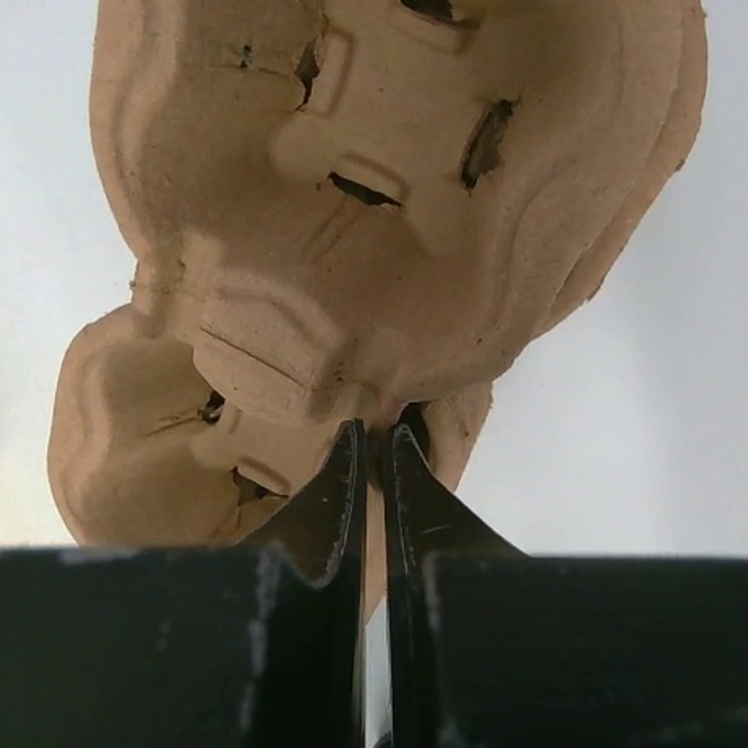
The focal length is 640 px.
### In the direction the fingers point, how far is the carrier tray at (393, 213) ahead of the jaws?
Approximately 1.1in.

